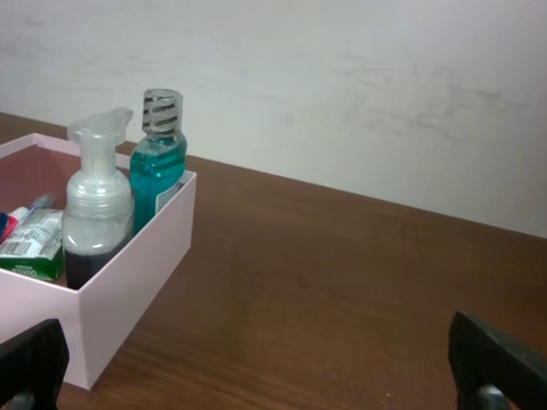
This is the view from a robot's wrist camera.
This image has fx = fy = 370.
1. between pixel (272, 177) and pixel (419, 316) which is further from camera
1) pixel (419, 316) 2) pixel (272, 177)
2
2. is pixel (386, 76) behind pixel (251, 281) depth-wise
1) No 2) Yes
2
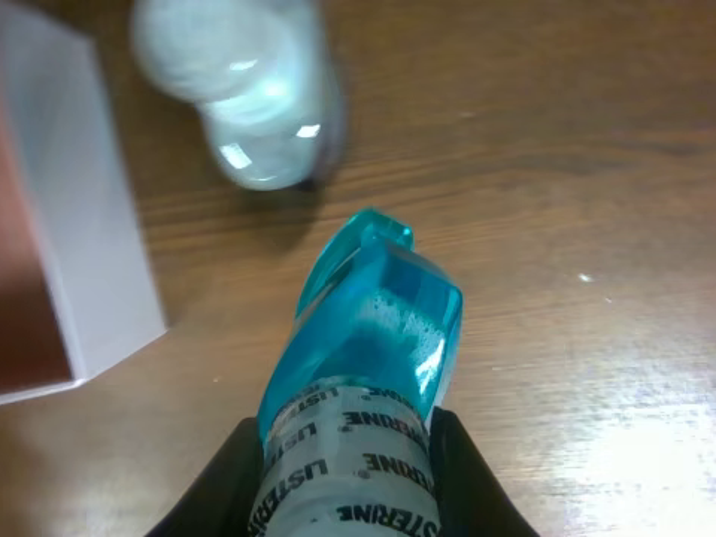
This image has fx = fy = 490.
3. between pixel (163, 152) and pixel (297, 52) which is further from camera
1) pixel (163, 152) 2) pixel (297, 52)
1
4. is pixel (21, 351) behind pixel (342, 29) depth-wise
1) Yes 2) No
1
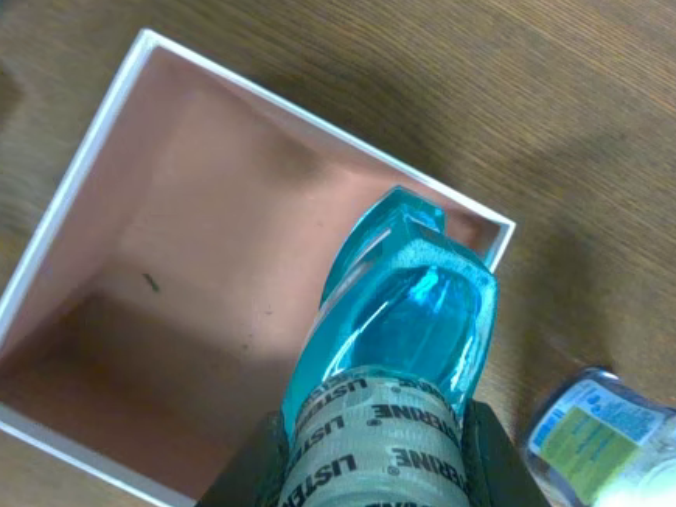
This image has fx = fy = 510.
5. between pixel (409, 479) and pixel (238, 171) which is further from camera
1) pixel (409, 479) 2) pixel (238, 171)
2
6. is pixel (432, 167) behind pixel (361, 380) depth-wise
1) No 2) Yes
2
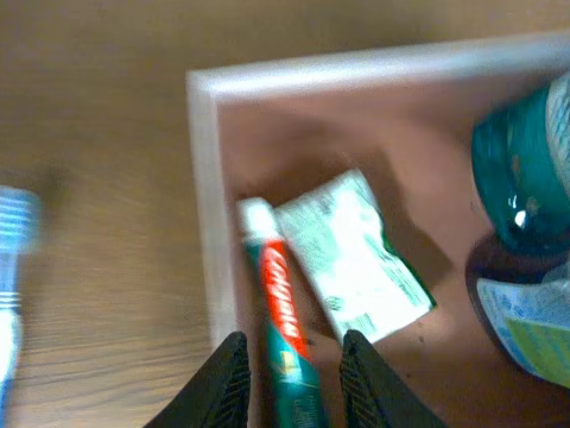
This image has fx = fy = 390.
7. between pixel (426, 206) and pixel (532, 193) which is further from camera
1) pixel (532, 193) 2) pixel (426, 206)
2
